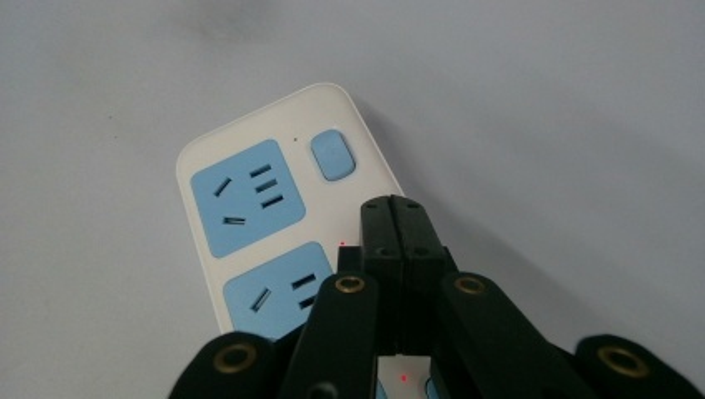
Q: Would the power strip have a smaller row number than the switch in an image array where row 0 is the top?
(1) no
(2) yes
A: 1
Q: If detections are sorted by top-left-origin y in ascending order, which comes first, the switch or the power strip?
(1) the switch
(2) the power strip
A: 1
